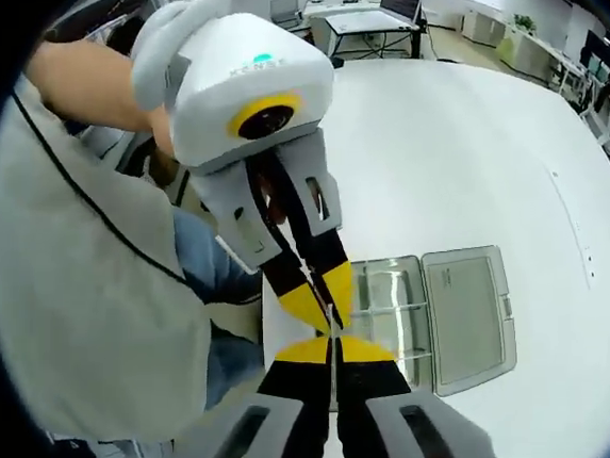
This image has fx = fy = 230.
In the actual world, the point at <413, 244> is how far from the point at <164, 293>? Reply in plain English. The real-world distance between the point at <413, 244> and the point at <164, 293> is approximately 31.2 centimetres.
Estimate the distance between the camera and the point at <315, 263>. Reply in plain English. Along the camera's viewing axis, the point at <315, 263> is 13.4 centimetres out.
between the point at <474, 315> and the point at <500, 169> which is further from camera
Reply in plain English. Depth comparison of the point at <474, 315> and the point at <500, 169>: the farther is the point at <500, 169>.
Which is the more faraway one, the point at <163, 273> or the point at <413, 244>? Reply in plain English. As for the point at <163, 273> and the point at <413, 244>, the farther away is the point at <413, 244>.
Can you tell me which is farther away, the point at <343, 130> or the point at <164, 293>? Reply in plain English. Comparing how far the point at <343, 130> and the point at <164, 293> are from the camera, the farther is the point at <343, 130>.
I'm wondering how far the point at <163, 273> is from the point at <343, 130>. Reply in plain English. The segment joining the point at <343, 130> and the point at <163, 273> has a length of 37.4 centimetres.
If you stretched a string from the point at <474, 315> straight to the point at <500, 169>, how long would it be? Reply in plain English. The segment joining the point at <474, 315> and the point at <500, 169> has a length of 27.3 centimetres.
